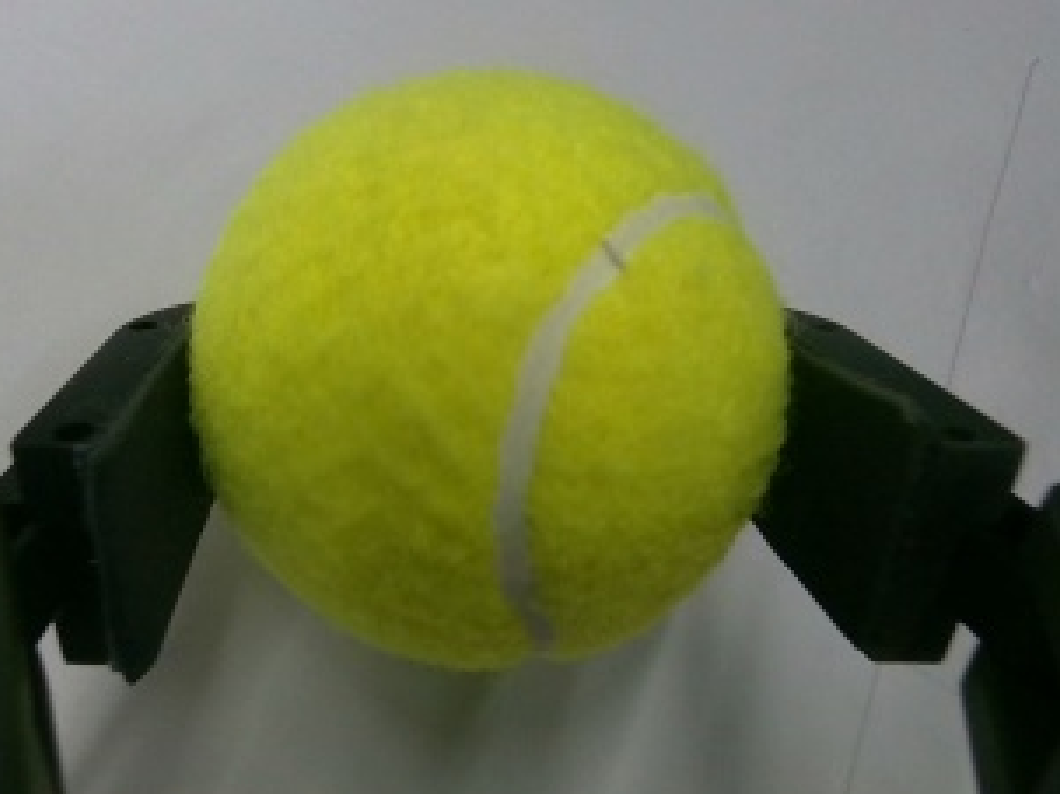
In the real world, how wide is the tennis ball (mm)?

About 62 mm.

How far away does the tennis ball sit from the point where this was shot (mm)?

About 66 mm.

